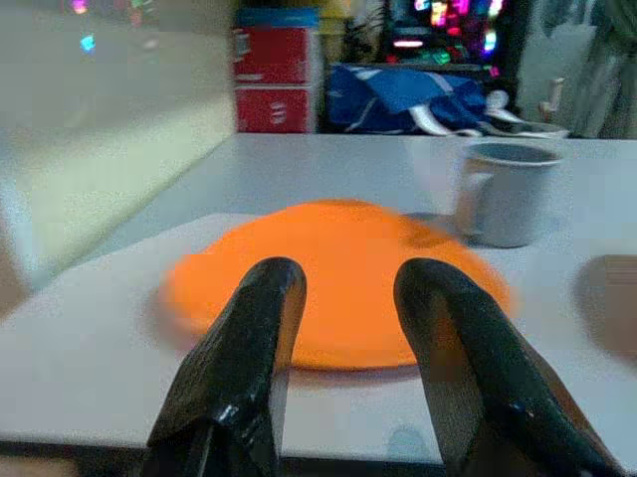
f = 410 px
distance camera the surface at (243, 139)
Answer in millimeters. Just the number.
833

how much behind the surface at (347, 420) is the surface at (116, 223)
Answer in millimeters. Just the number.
254

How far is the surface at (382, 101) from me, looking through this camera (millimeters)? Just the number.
859

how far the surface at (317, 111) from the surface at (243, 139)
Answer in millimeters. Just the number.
181

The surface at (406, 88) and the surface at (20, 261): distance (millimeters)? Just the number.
769

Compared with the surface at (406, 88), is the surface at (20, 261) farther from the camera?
No.

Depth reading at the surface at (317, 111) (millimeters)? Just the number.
897

